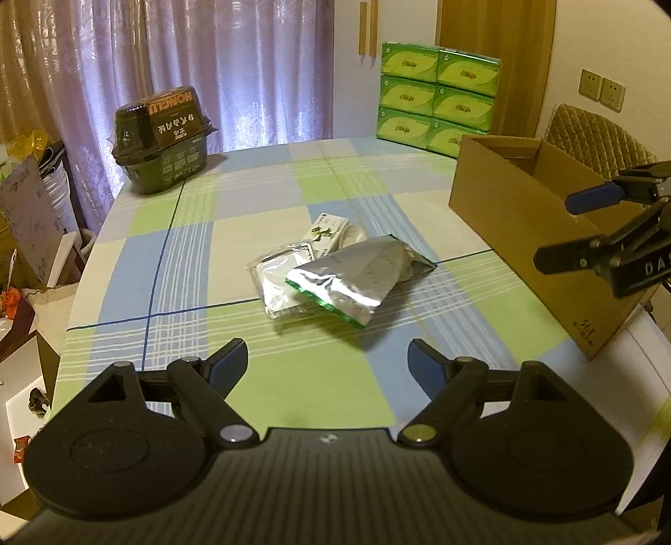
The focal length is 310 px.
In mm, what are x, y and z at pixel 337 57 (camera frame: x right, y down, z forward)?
(37, -922, 1152)

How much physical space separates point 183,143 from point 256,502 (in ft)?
1.867

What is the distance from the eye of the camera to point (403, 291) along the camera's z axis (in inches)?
13.42

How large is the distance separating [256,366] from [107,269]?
26.9cm

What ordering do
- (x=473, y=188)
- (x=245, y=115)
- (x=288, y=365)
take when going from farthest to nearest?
(x=245, y=115) > (x=473, y=188) > (x=288, y=365)

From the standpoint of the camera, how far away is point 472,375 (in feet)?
0.277

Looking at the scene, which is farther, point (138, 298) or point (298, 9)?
point (298, 9)

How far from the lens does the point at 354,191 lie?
507 millimetres

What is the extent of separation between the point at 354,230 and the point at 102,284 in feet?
1.133

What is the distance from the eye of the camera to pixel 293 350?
11.10 inches

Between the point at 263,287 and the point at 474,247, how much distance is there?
29.3 centimetres

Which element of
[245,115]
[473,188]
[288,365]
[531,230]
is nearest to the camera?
[288,365]

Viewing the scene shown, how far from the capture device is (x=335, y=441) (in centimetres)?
5.8

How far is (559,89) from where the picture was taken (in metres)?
0.692

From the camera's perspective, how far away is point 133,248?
38.8 centimetres

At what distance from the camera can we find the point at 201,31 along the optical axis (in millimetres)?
984

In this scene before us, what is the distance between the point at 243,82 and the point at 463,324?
140.3 centimetres

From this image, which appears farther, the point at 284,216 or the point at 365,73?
the point at 365,73

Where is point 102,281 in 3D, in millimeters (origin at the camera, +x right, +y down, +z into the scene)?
(-301, 19, 337)

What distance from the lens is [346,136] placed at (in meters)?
1.319

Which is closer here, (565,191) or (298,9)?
(565,191)

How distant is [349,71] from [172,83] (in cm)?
78.6

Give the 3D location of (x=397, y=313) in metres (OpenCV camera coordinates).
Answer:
(0.071, 0.048, 0.317)
